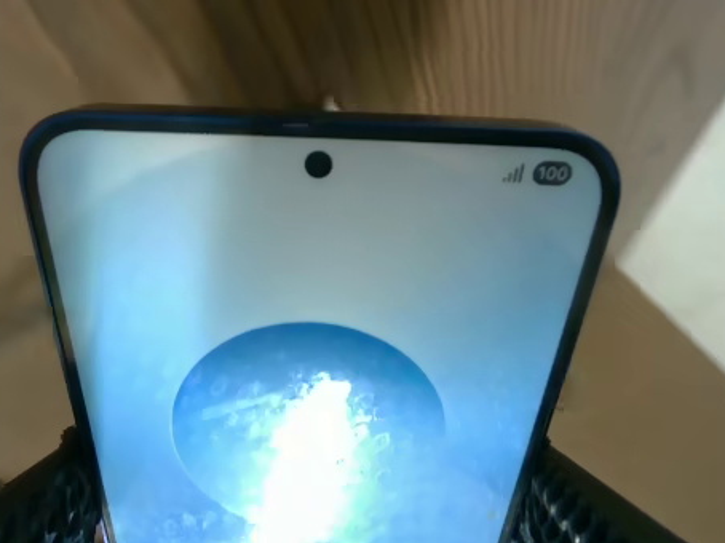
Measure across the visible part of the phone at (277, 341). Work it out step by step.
Real span ≈ 7.5 cm
Edges: (57, 339), (574, 346)
Apparent span = √((574 - 57)² + (346 - 339)²) = 517 px
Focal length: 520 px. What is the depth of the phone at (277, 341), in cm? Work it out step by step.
Depth = focal length × real span / apparent span = 520 × 7.5 / 517 = 7.5 cm
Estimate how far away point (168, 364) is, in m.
0.077
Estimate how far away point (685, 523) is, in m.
0.762
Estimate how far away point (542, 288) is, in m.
0.070
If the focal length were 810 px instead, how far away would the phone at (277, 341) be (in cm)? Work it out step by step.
Depth = focal length × real span / apparent span = 810 × 7.5 / 517 = 11.8 cm
